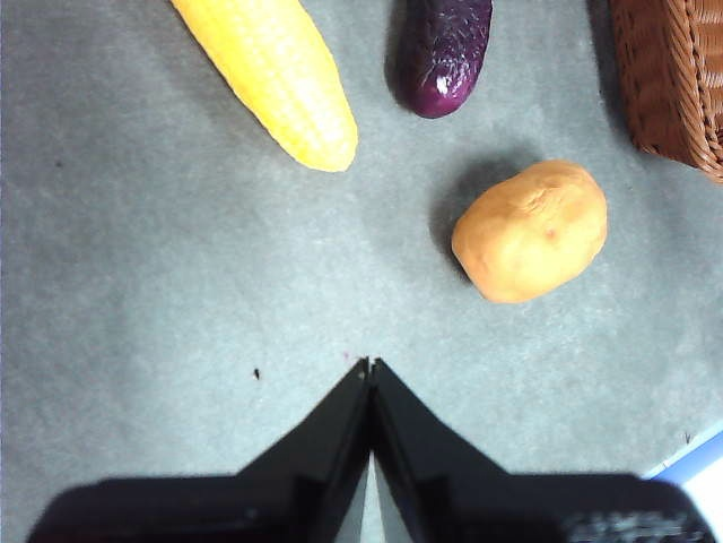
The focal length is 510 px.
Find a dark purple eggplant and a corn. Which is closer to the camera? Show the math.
Dark purple eggplant: pixel (445, 33), depth ≈ 23.8 cm
Corn: pixel (264, 44), depth ≈ 19.4 cm
Depths: 19.4 < 23.8
Closer: corn
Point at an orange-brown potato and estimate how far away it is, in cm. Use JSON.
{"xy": [528, 236], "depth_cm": 23.3}
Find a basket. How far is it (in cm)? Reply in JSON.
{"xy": [669, 40], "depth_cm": 29.8}
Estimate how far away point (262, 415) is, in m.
0.226
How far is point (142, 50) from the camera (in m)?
0.208
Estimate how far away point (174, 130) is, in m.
0.213
